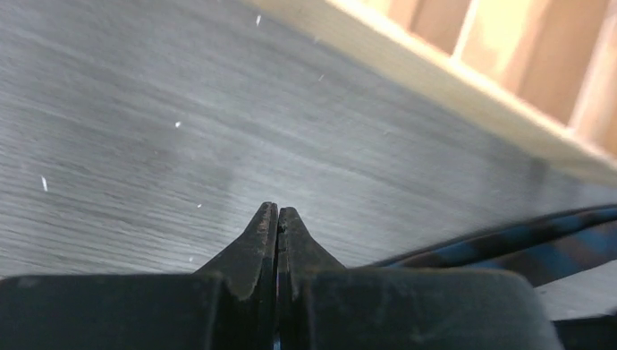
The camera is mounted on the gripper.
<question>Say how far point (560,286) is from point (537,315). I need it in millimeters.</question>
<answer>387</answer>
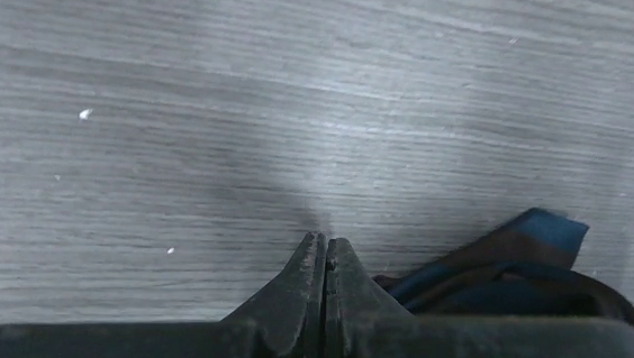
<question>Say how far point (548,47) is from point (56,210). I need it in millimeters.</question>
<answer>161</answer>
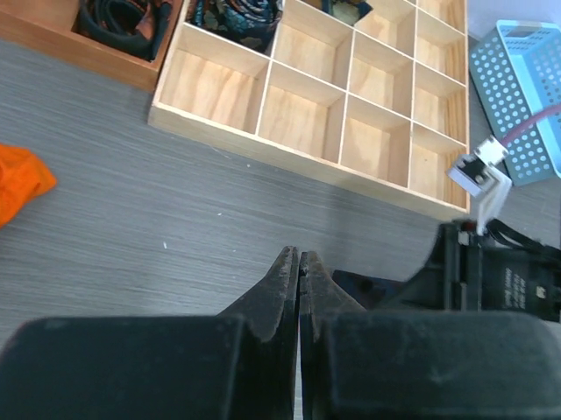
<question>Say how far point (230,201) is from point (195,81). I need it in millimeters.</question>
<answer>154</answer>
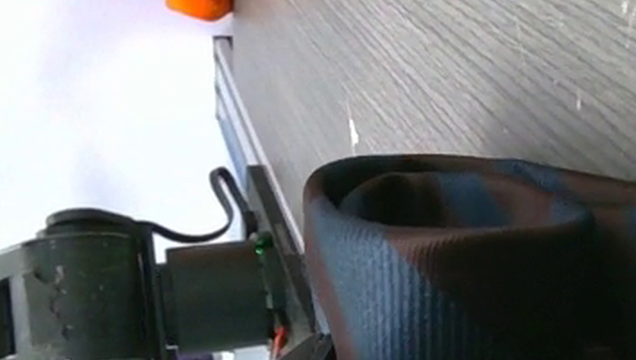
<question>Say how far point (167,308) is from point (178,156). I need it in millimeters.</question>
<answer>339</answer>
